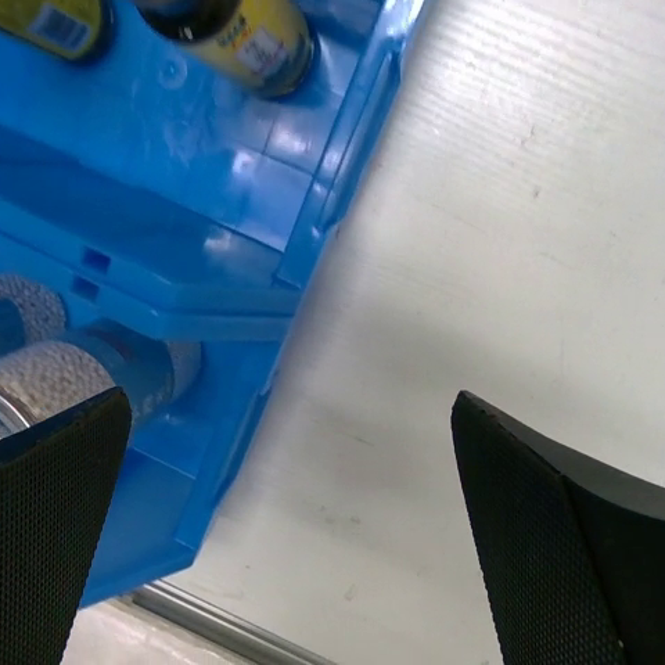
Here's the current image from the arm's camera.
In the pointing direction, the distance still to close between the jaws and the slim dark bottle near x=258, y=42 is 5.0 inches.
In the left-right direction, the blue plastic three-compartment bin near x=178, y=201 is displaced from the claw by 2.6 inches left.
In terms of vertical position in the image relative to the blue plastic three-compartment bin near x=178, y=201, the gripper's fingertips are further down.
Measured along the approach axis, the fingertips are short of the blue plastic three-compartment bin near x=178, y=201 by 6.3 inches.
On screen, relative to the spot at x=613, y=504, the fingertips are higher.
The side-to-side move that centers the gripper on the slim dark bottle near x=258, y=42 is 0.6 inches left.
